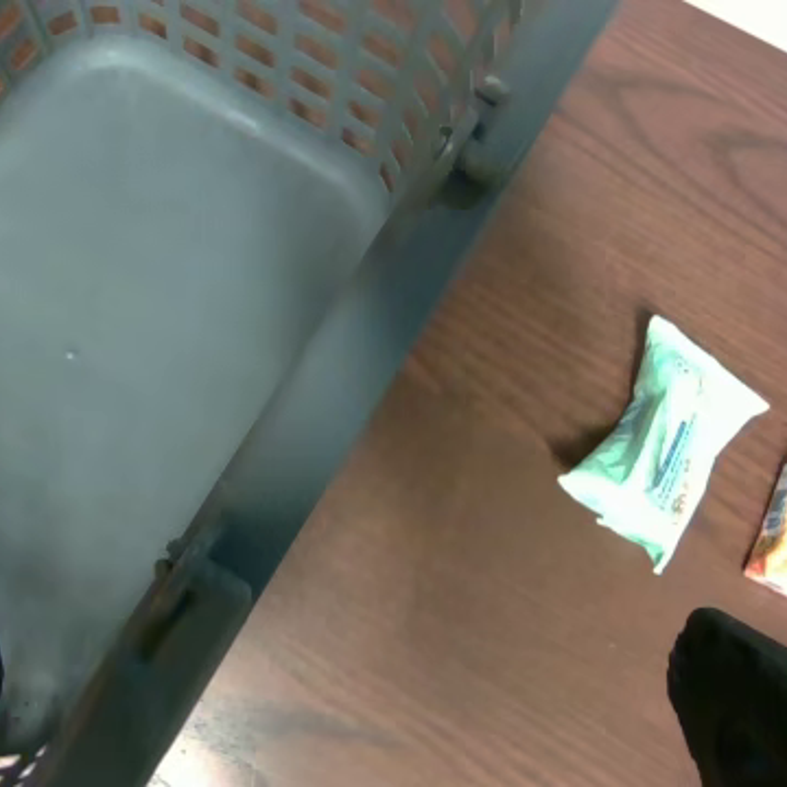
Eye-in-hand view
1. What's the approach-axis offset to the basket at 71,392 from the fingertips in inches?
10.6 in
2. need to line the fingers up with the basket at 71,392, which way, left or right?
left
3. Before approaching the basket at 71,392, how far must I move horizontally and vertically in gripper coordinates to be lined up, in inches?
5.4 in to the left; 3.7 in down
